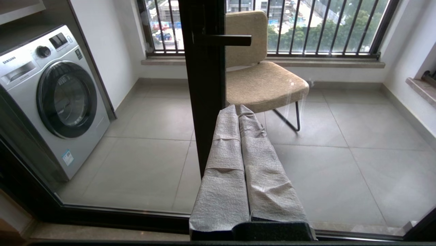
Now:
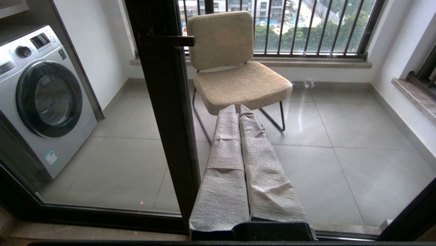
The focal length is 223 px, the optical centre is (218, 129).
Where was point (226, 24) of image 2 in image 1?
[241, 23]
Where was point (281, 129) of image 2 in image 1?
[296, 129]
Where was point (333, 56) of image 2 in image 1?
[345, 55]
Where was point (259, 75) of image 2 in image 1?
[274, 75]
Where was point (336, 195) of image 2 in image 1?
[356, 196]
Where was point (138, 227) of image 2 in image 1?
[159, 228]
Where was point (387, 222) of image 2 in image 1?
[412, 223]
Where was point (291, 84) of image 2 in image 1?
[307, 84]
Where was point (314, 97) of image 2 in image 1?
[326, 97]
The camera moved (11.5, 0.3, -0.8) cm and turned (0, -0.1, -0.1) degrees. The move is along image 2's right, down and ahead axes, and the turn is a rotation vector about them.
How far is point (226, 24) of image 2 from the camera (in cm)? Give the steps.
Same point in image 1: (241, 23)
Lens distortion: small
Without the rotation = (241, 23) rotated by (0, 0.1, 0.1) degrees = (242, 23)
Shift in x = 242 - 226 = 16 px
Pixels from centre = 242 - 218 = 24 px
Depth = (focal length * move right - pixels from centre * move ahead) / shift = (223 * 11.5 - 24 * (-0.8)) / 16 = (2564.5 - (-19.2)) / 16 = 2583.7 / 16 = 161.5 cm
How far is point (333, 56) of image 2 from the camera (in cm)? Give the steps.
Same point in image 1: (345, 55)
Lens distortion: small
Without the rotation = (345, 55) rotated by (0, 0.1, 0.1) degrees = (346, 55)
Shift in x = 346 - 333 = 13 px
Pixels from centre = 346 - 218 = 128 px
Depth = (focal length * move right - pixels from centre * move ahead) / shift = (223 * 11.5 - 128 * (-0.8)) / 13 = (2564.5 - (-102.4)) / 13 = 2666.9 / 13 = 205.1 cm
